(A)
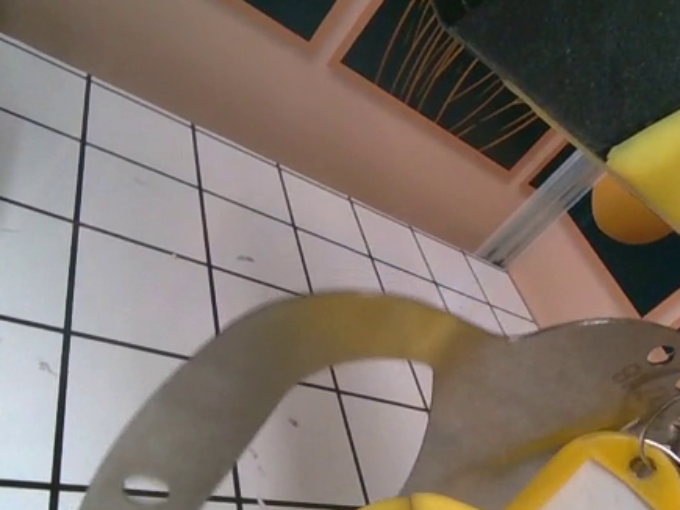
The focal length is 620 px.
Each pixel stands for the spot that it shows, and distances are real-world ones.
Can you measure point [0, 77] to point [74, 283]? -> 21.1 centimeters
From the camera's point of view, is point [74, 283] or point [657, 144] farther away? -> Point [74, 283]
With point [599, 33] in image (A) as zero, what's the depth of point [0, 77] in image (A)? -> 43.2 centimeters
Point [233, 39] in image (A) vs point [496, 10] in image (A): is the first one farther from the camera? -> Yes
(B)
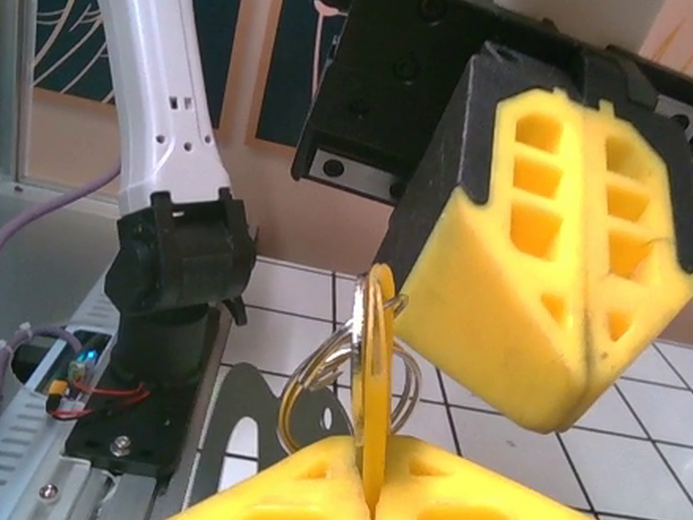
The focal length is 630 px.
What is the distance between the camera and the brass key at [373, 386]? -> 7.7 centimeters
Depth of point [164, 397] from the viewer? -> 45.4 centimeters
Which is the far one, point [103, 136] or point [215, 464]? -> Point [103, 136]
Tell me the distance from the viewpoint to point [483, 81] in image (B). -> 12.1 centimeters
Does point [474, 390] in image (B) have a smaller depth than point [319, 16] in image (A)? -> Yes
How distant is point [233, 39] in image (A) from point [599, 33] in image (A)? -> 63.8 centimeters
